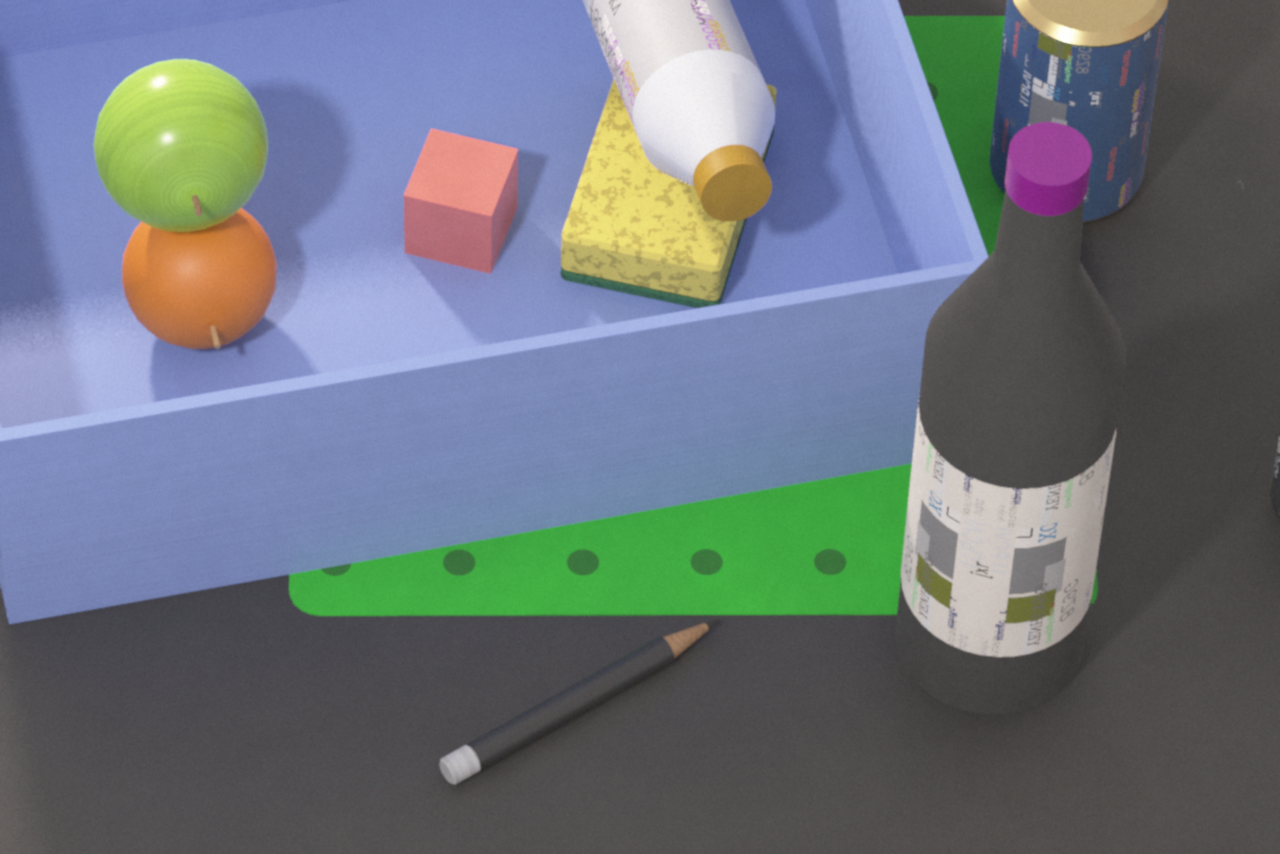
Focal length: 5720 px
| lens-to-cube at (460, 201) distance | 2.38 m. |
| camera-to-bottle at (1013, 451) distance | 2.14 m. |
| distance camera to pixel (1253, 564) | 2.32 m. |
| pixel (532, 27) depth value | 2.49 m. |
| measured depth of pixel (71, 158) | 2.43 m. |
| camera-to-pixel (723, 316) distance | 2.24 m. |
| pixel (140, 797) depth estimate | 2.24 m. |
